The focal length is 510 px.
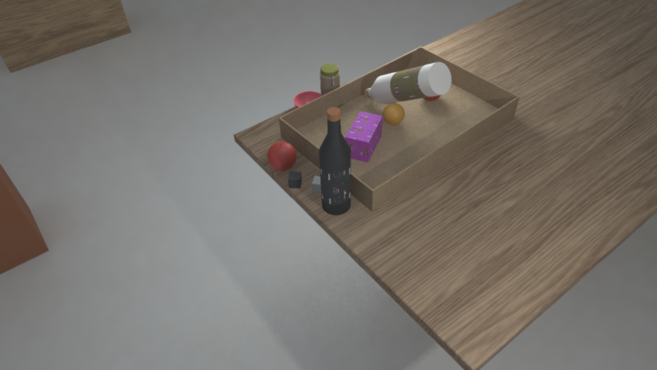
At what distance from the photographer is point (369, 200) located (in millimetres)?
1291

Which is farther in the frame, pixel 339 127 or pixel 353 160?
pixel 353 160

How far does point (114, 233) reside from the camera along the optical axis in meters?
2.223

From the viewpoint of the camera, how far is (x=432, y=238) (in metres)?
1.239

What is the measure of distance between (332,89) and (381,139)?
238 mm

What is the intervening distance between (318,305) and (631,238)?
1336 mm

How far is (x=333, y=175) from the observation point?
3.940 feet

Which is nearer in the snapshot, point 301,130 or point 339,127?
point 339,127

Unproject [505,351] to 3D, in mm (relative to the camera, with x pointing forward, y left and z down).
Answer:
(1781, -622, 583)

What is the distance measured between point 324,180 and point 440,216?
1.026 feet

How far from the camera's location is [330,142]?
3.793ft

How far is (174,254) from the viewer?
2129mm

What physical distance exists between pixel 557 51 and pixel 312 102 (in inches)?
37.62

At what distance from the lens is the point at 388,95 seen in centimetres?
149.5

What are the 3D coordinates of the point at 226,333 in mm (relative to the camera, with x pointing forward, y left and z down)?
(1862, 373, 545)

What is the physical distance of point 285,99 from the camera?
2.897 metres

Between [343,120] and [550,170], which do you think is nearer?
[550,170]
